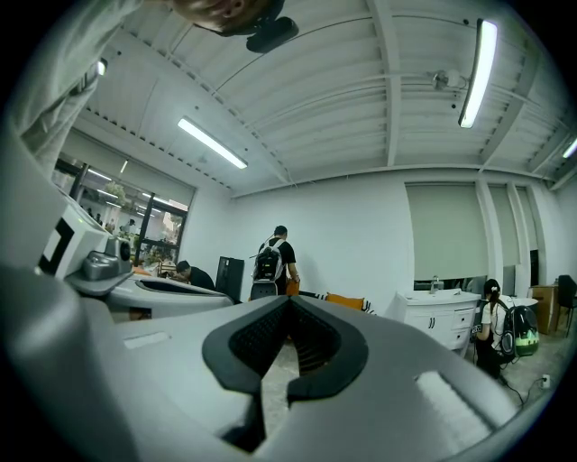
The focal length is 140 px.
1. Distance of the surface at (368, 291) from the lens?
166.3 centimetres.
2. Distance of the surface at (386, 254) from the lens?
166.5 centimetres.
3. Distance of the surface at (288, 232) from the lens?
251.3 centimetres.
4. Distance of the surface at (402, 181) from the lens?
173.3 centimetres.
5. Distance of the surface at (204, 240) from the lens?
291.4 centimetres.
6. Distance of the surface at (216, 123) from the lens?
146.9 centimetres.
